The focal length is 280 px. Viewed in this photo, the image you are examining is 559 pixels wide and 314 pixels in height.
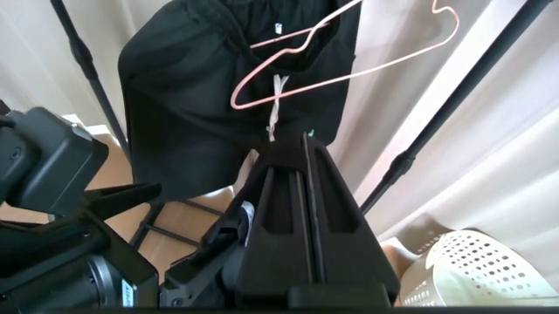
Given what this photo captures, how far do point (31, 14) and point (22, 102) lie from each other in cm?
70.3

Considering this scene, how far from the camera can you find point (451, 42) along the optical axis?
0.559 m

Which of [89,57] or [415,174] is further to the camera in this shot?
[415,174]

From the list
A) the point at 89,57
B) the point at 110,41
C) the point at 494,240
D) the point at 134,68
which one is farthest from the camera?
the point at 494,240

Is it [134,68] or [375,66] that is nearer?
[134,68]

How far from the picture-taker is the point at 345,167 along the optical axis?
3.408ft

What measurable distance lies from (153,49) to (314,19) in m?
0.282

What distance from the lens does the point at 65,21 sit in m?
0.574

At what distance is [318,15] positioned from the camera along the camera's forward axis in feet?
1.621

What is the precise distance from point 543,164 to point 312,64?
2.316 ft

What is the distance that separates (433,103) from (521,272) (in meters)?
0.874

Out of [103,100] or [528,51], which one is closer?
[528,51]

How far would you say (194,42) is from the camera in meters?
0.379

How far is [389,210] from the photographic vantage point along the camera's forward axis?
1.146 meters

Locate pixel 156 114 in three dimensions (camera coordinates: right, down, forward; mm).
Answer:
(-182, -63, 423)

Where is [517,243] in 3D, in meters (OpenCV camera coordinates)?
(0.862, 0.314, 1.027)

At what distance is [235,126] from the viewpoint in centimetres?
53.9

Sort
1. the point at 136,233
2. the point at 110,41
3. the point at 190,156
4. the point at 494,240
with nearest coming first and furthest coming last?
the point at 190,156 < the point at 110,41 < the point at 494,240 < the point at 136,233

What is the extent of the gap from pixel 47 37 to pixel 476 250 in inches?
71.94

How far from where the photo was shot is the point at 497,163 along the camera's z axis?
78.1 centimetres

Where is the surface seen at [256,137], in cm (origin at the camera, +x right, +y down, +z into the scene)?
(-4.6, -4.0, 58.1)

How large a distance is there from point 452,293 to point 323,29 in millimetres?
1280

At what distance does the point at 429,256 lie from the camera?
103.1 centimetres
